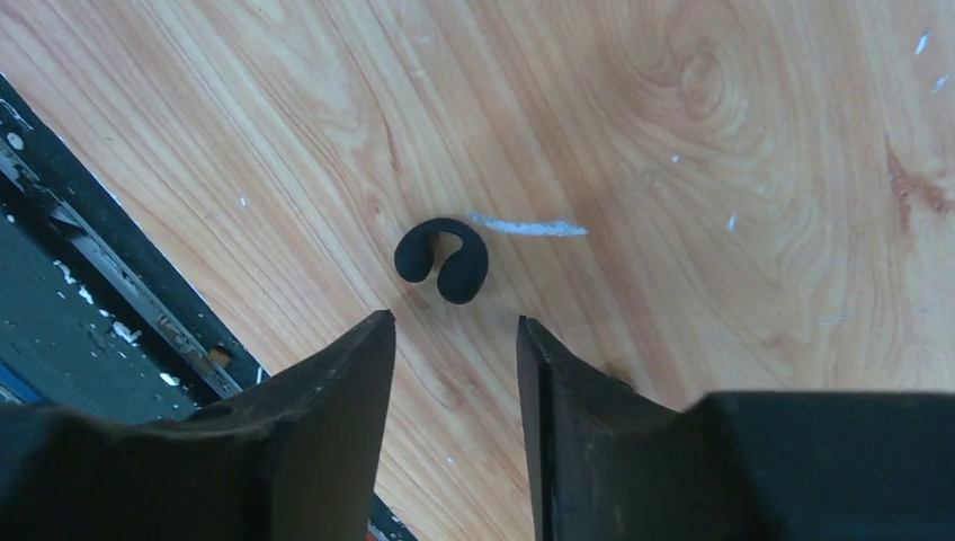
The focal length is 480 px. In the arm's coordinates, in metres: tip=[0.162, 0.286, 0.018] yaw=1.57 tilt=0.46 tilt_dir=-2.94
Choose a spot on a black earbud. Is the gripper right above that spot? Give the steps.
Black earbud: at (462, 273)
Where the gripper would land: (456, 314)
Error right in the picture: about 0.004 m
Error up in the picture: about 0.018 m
Picture right, in the arm's axes = (cos(yaw), sin(yaw)) = (cos(1.57), sin(1.57)) = (0.001, 1.000)
Picture up, in the arm's axes = (-sin(yaw), cos(yaw)) = (-1.000, 0.001)
Move = error right * picture right + error up * picture up = 0.004 * (0.001, 1.000) + 0.018 * (-1.000, 0.001) = (-0.018, 0.004) m
Goal = tip + move = (0.162, 0.286) + (-0.018, 0.004) = (0.144, 0.290) m
Length of the move = sqrt((-0.018)^2 + 0.004^2) = 0.018 m
Lined up (within 0.02 m)? 0.018 < 0.02, so yes
